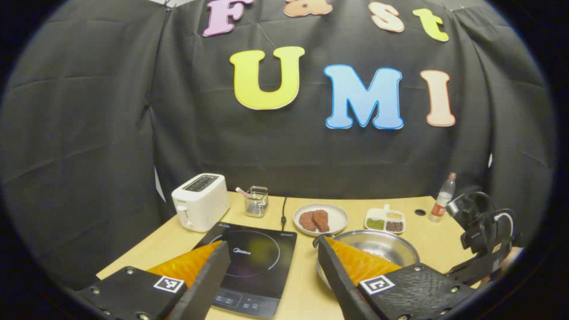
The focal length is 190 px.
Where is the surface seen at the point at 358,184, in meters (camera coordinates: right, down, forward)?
(0.385, 0.149, 0.923)

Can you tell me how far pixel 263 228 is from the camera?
61.9 cm

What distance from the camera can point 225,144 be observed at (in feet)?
3.09

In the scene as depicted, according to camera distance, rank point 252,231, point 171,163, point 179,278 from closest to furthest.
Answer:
point 179,278, point 252,231, point 171,163

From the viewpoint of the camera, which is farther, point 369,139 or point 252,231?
point 369,139

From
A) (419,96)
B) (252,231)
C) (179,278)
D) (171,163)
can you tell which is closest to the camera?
(179,278)

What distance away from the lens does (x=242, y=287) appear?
0.35 metres

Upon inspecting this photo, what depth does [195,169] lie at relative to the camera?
3.314 feet

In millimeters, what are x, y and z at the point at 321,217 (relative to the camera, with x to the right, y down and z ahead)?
(151, 266, 728)

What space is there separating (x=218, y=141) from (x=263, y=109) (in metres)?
0.31

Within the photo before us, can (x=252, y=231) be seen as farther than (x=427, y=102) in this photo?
No

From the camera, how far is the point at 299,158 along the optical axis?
920mm

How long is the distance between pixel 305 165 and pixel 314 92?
1.330ft

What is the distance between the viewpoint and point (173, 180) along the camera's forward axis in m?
1.04

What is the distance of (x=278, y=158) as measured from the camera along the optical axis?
36.71 inches

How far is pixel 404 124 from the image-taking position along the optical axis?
792 millimetres

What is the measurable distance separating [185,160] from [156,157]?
0.774ft

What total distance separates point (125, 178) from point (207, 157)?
1.669 ft

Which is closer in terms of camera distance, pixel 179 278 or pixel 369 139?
pixel 179 278

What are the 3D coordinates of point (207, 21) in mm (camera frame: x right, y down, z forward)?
(-438, -901, 729)

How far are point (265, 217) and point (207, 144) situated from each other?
533mm

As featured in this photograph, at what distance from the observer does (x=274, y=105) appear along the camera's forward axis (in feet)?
2.77

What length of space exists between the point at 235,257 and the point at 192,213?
25.4cm
